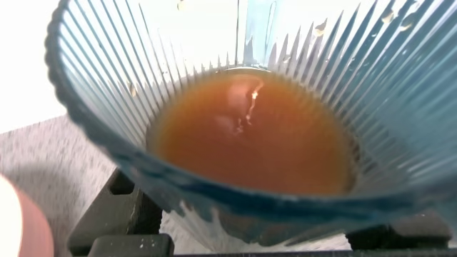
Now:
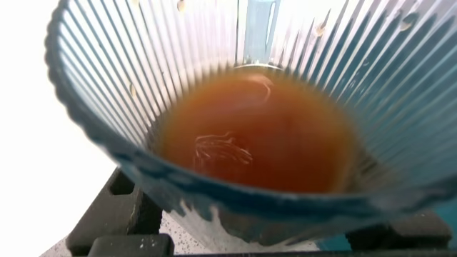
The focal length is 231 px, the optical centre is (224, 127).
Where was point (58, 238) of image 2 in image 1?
[18, 122]
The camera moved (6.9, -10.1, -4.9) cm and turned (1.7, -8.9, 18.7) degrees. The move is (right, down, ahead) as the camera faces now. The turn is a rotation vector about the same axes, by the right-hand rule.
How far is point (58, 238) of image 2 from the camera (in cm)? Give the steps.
Match in image 1: (18, 122)
Lens distortion: small
Corrected for the turn = (18, 122) rotated by (-1.7, 8.9, -18.7) degrees = (83, 183)
Disparity in y = 183 - 238 = -55 px
Pixels from centre = 183 - 127 = 56 px
Depth = (focal length · move down - pixels from centre · move ahead) / disparity = (231 · (-10.1) - 56 · (-4.9)) / (-55) = (-2333.1 - (-274.4)) / (-55) = -2058.7 / (-55) = 37.4 cm
